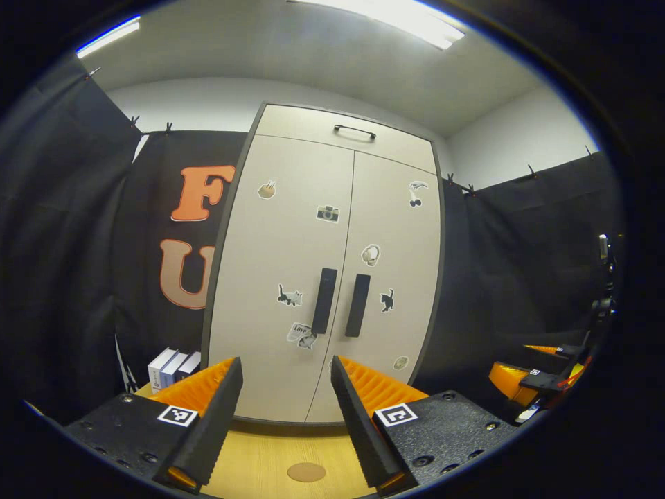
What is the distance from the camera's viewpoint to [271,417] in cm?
36.8

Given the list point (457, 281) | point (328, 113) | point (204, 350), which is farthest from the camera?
point (457, 281)

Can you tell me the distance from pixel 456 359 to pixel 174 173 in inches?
76.20

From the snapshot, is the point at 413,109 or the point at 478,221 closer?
the point at 478,221

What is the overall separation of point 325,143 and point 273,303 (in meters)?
0.46

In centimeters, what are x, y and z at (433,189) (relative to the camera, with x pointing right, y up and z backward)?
(28.7, 18.3, -54.9)

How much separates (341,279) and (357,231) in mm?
119

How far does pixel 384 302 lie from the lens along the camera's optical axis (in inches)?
18.01

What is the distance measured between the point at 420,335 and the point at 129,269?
1138 mm

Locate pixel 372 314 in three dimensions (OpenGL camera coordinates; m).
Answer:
(0.088, -0.155, -0.446)

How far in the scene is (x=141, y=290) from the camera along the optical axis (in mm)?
709

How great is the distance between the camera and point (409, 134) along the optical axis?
587 millimetres

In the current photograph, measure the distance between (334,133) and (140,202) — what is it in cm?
94.2

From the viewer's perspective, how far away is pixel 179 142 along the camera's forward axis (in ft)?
2.90

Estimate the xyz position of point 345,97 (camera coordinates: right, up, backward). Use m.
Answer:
(0.193, 1.476, -1.488)

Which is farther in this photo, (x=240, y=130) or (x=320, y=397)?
(x=240, y=130)

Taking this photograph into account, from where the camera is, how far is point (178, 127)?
907mm

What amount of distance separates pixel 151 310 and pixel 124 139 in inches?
40.37

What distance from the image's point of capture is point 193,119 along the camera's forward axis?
0.94 m

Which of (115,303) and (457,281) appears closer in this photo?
(115,303)

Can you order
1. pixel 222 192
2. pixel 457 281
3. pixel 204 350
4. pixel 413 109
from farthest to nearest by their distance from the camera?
pixel 413 109 > pixel 457 281 > pixel 222 192 > pixel 204 350

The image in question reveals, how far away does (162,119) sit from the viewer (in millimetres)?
876

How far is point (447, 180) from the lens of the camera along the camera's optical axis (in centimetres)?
123.3
